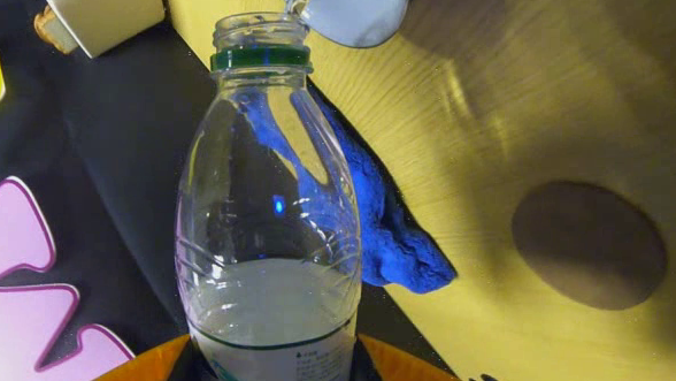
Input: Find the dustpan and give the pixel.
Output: I can't tell, because I don't see any dustpan.
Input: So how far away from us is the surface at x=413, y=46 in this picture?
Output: ~0.189 m
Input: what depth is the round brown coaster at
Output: ~0.173 m
